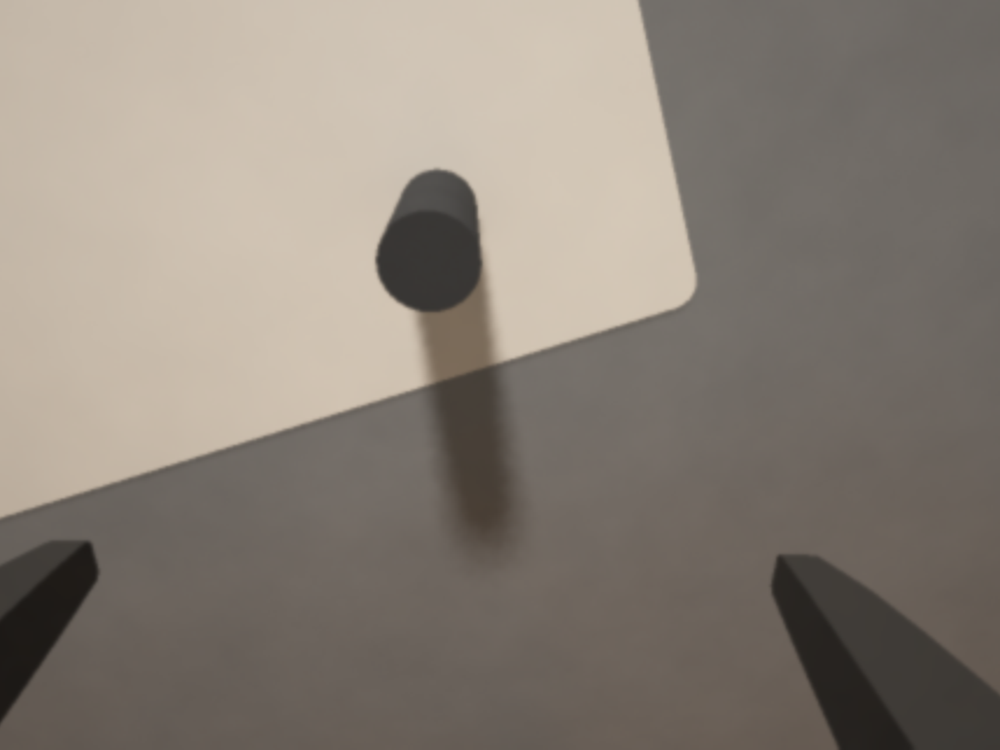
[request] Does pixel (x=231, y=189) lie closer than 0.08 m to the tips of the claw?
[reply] no
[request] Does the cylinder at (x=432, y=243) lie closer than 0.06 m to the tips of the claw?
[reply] no
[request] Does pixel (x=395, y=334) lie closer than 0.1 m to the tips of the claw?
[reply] no
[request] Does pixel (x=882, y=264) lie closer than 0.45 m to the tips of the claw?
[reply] yes
